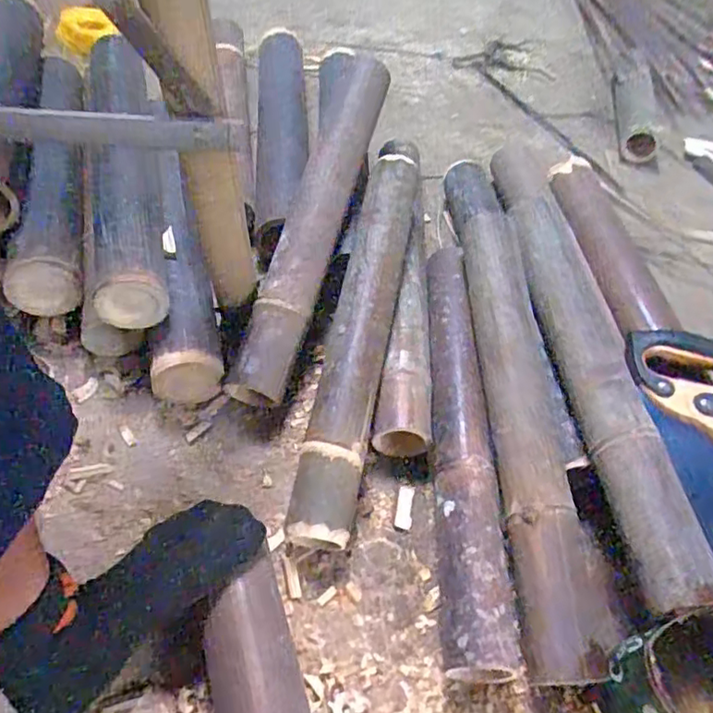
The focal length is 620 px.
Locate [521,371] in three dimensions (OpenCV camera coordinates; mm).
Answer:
(181, 17, 676)

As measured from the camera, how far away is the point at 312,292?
696 mm

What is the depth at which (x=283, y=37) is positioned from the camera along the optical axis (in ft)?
3.328

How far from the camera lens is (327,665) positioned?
0.551 meters

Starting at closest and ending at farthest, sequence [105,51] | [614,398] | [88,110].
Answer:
[105,51] < [88,110] < [614,398]

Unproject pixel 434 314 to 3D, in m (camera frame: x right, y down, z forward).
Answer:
(0.094, -0.051, 0.740)

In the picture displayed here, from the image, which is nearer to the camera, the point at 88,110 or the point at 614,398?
the point at 88,110

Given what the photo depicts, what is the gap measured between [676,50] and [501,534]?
3.622 ft

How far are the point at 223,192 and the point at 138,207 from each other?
0.090m

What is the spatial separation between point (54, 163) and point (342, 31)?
0.784 meters

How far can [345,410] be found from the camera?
2.067 ft

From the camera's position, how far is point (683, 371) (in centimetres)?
64.2

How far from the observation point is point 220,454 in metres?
0.668

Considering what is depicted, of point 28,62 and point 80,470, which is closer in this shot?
point 28,62

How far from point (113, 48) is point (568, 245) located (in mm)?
570

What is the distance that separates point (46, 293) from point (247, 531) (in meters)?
0.374

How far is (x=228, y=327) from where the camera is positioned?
68.7cm

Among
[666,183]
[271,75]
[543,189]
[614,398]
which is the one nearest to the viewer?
[614,398]

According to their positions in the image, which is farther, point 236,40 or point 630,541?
point 236,40

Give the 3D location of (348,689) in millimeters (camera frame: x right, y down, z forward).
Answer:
(-7, 292, 539)

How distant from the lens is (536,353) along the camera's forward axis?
0.680 meters

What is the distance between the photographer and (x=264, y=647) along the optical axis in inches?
20.56

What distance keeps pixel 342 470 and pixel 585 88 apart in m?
0.936
